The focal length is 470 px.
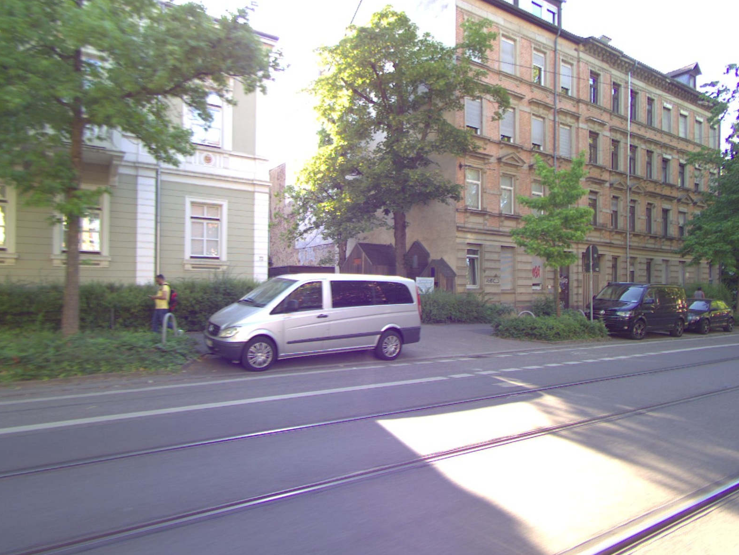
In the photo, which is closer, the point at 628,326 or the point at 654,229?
the point at 628,326

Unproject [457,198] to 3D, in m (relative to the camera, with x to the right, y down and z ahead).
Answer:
(4.03, -3.50, 21.79)

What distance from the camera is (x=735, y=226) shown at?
78.3 feet

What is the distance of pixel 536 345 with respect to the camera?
44.1 ft

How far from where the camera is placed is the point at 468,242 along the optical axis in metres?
22.5

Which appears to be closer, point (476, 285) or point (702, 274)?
point (476, 285)

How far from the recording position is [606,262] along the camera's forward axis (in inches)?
1129

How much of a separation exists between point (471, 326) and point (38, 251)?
45.2 feet

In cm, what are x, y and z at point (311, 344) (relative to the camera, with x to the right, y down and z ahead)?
(-125, 137, 978)

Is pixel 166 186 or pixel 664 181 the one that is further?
pixel 664 181

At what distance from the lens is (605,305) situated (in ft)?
57.2

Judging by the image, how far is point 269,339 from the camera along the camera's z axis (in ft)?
30.2

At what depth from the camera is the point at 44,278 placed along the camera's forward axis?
472 inches

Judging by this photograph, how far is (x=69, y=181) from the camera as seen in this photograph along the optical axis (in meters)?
8.14

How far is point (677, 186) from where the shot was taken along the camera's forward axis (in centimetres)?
3363

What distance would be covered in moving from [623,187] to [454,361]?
25.1 meters

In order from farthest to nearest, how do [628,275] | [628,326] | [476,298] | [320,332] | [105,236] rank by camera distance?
[628,275] > [476,298] > [628,326] > [105,236] > [320,332]

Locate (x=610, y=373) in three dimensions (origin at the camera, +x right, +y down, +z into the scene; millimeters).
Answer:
(4219, 1617, 8404)

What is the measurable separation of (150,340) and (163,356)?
465mm

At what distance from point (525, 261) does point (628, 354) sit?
13540 mm

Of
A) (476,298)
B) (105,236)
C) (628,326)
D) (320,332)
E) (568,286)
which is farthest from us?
(568,286)

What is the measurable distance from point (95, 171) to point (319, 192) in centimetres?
1355

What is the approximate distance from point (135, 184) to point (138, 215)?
91cm
